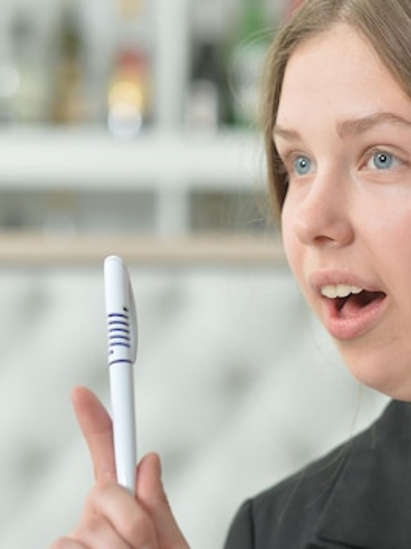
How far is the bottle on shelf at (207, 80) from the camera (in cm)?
344.1
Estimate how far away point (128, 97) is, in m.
3.371
